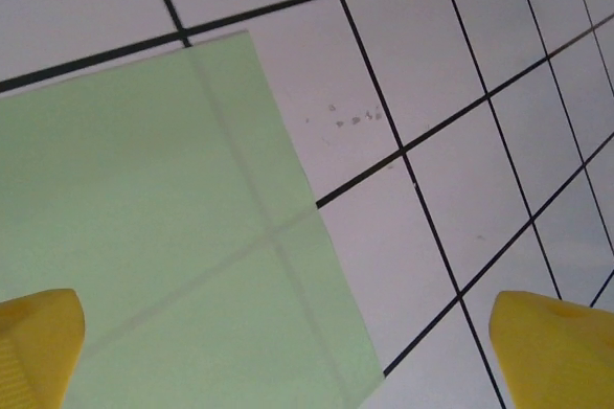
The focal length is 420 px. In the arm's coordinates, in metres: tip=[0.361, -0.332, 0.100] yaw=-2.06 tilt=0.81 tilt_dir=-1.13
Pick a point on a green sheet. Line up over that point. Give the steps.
Green sheet: pixel (142, 186)
Going straight down, the gripper lands at: (168, 272)
Gap right in the picture ≈ -0.012 m
Gap up in the picture ≈ 0.035 m
Picture right, in the arm's axes = (cos(yaw), sin(yaw)) = (cos(-2.06), sin(-2.06)) = (-0.470, -0.883)
Picture up, in the arm's axes = (-sin(yaw), cos(yaw)) = (0.883, -0.470)
Move = gap right * picture right + gap up * picture up = -0.012 * (-0.470, -0.883) + 0.035 * (0.883, -0.470) = (0.037, -0.006) m
Target = tip + move = (0.361, -0.332) + (0.037, -0.006) = (0.398, -0.338) m
Distance to move = sqrt(0.037^2 + (-0.006)^2) = 0.037 m
Lined up to begin with (within 0.02 m)? 0.037 >= 0.02, so no
